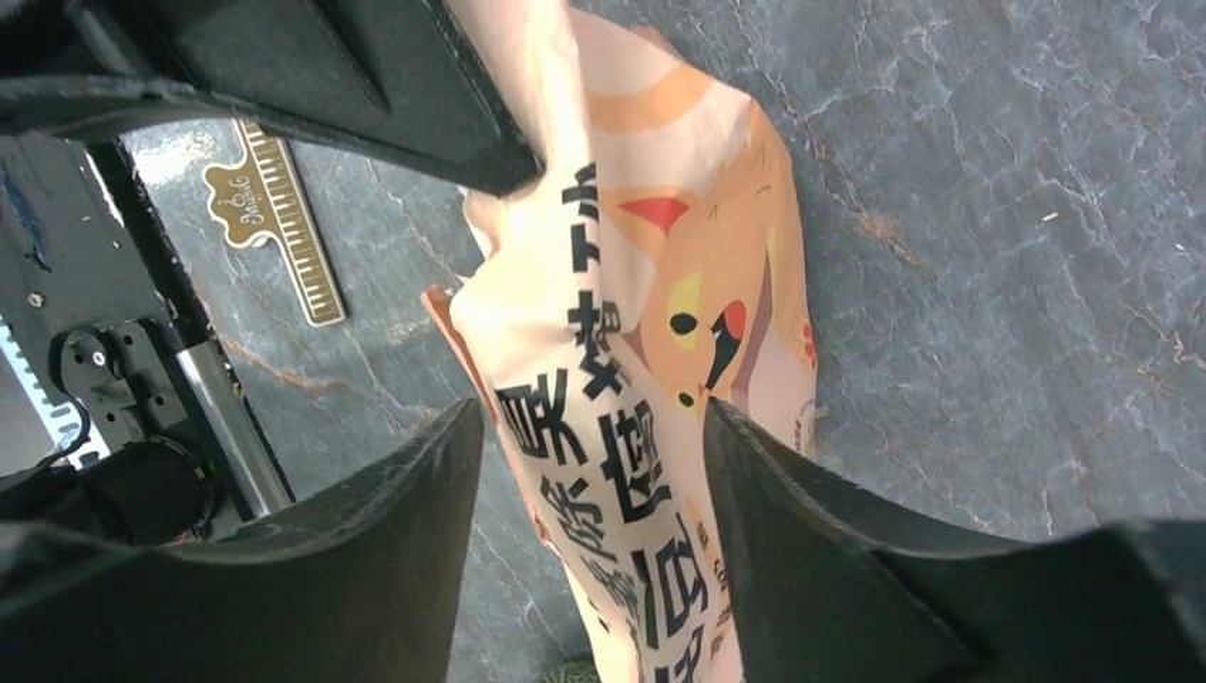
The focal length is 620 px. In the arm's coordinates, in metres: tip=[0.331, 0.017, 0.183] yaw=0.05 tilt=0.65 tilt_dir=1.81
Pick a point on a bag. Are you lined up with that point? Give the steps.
Bag: pixel (626, 316)
Spot straight below the gripper: (592, 415)
Error right in the image ~ 0.008 m
Error up in the image ~ 0.023 m
Image right, in the arm's axes = (cos(yaw), sin(yaw)) = (cos(0.05), sin(0.05)) = (0.999, 0.050)
Image up, in the arm's axes = (-sin(yaw), cos(yaw)) = (-0.050, 0.999)
Move = error right * image right + error up * image up = 0.008 * (0.999, 0.050) + 0.023 * (-0.050, 0.999) = (0.007, 0.023) m
Goal = tip + move = (0.331, 0.017) + (0.007, 0.023) = (0.338, 0.040) m
Length of the move = sqrt(0.007**2 + 0.023**2) = 0.024 m
Lined up (within 0.02 m)? 0.024 >= 0.02, so no
